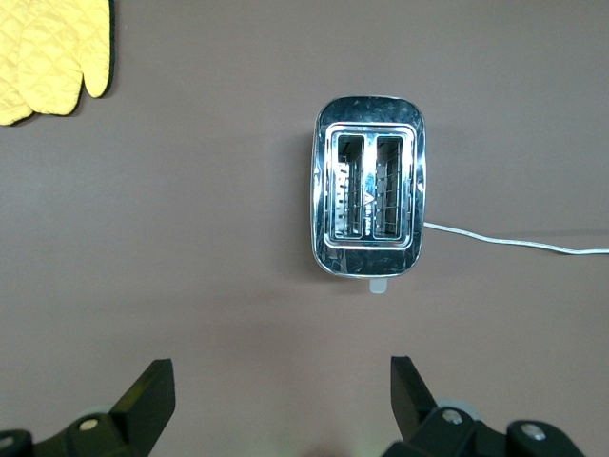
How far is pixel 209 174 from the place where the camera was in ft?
2.257

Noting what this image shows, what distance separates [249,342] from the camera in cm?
70.2

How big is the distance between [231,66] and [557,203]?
0.656 meters

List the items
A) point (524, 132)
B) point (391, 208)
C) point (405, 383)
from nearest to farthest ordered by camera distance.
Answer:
point (405, 383), point (391, 208), point (524, 132)

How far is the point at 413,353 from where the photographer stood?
2.288 ft

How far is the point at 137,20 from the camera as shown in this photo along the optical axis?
679mm

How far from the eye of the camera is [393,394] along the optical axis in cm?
15.2

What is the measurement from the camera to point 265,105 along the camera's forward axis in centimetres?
68.2

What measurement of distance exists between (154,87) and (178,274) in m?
0.354

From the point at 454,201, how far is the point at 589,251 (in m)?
0.270

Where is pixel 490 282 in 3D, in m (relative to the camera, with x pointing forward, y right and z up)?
(0.688, 0.345, -0.098)

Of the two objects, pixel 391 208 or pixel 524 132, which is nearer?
pixel 391 208

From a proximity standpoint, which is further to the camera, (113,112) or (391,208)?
(113,112)

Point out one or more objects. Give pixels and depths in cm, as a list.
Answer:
- toaster [370, 199]: 50.3 cm

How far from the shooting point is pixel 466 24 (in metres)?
0.669

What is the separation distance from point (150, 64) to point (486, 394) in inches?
35.05

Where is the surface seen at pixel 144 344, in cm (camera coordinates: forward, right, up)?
(70.4, -31.3, -22.0)

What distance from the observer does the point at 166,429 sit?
0.712 metres
